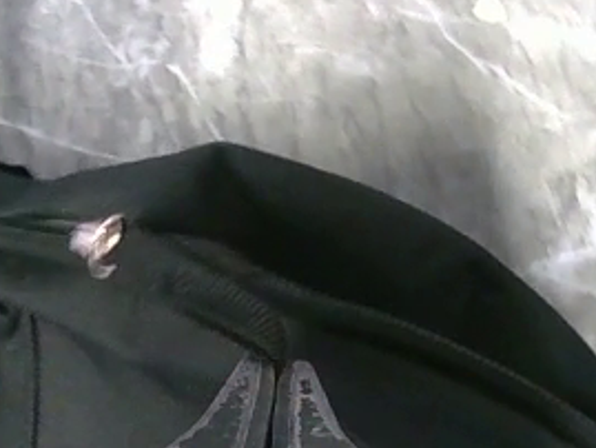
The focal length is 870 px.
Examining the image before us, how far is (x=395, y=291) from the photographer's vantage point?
0.214 m

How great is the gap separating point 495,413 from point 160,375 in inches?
3.13

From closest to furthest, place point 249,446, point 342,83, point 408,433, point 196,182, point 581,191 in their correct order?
point 249,446
point 408,433
point 196,182
point 581,191
point 342,83

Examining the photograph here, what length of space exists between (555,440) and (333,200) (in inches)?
3.05

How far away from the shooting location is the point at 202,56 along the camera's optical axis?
32.9 cm

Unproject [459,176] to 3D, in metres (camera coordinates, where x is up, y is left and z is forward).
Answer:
(0.015, -0.053, 0.284)

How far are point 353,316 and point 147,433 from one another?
63 millimetres

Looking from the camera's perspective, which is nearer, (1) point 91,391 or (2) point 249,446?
(2) point 249,446

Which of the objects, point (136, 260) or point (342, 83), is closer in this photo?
point (136, 260)

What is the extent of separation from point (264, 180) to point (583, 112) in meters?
0.117

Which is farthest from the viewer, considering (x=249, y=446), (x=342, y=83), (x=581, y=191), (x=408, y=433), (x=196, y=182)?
(x=342, y=83)

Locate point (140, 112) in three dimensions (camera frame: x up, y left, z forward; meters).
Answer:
(0.042, 0.060, 0.336)

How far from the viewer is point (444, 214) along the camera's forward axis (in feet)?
0.935

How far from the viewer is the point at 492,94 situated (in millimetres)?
284

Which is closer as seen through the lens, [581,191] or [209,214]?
[209,214]

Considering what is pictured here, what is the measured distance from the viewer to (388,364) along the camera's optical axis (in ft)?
0.616

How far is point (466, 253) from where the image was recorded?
0.717 feet

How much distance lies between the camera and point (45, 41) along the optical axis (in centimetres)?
35.9

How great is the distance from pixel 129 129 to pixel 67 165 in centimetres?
3.1

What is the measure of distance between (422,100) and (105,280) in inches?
5.37

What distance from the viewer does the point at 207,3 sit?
13.06 inches

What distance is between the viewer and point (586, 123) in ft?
0.892

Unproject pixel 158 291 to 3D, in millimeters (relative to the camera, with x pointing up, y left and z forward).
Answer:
(-15, 31, 196)
